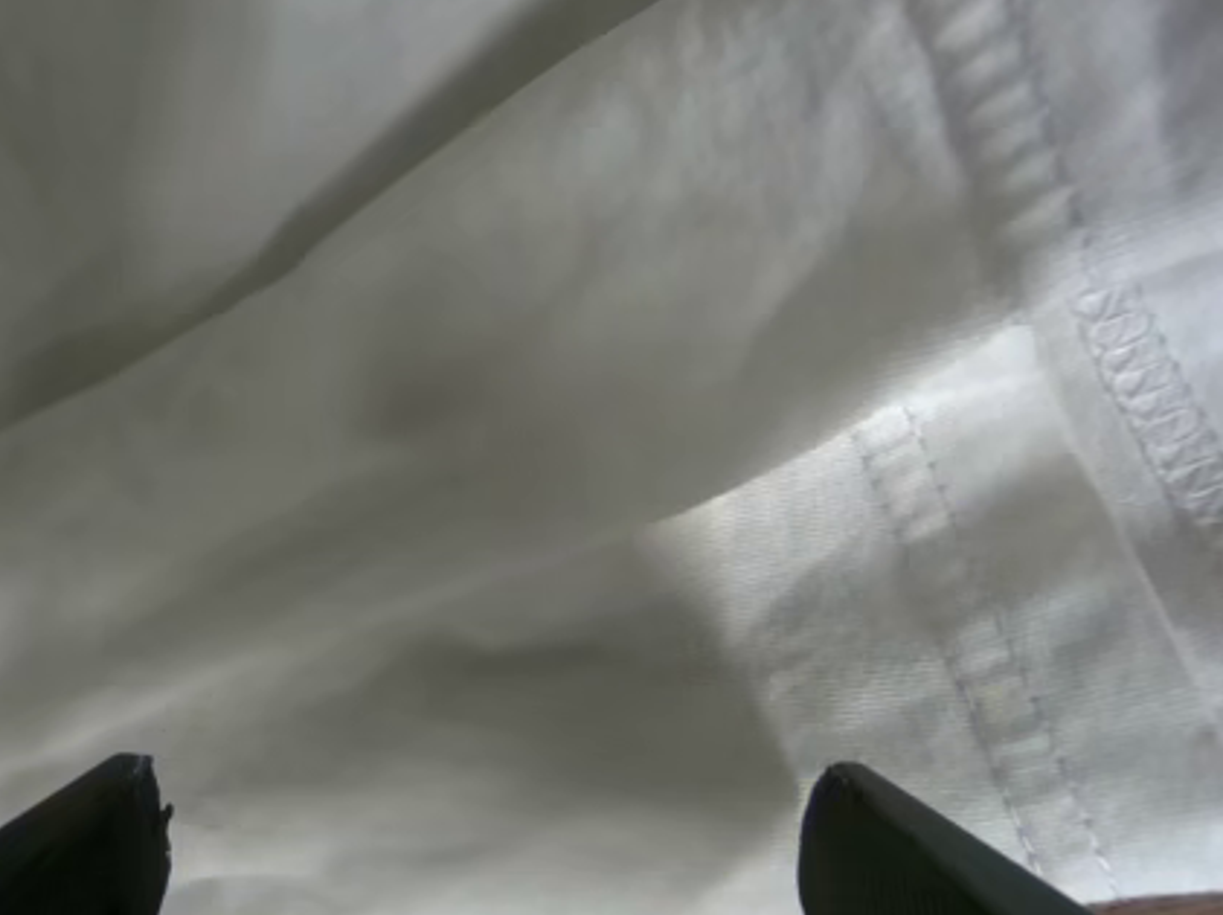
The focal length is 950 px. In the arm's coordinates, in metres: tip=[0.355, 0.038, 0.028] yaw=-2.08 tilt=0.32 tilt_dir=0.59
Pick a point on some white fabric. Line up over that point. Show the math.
White fabric: pixel (501, 390)
Where the gripper would land: (570, 626)
Offset right in the picture ≈ -0.010 m
Offset up in the picture ≈ 0.034 m
Picture right, in the arm's axes = (cos(yaw), sin(yaw)) = (cos(-2.08), sin(-2.08)) = (-0.487, -0.873)
Picture up, in the arm's axes = (-sin(yaw), cos(yaw)) = (0.873, -0.487)
Move = offset right × picture right + offset up × picture up = -0.010 × (-0.487, -0.873) + 0.034 × (0.873, -0.487) = (0.035, -0.008) m
New position = tip + move = (0.355, 0.038) + (0.035, -0.008) = (0.390, 0.030) m
Distance to move = √(0.035² + (-0.008)²) = 0.036 m
Already lined up (within 0.02 m)? 0.036 ≥ 0.02, so no
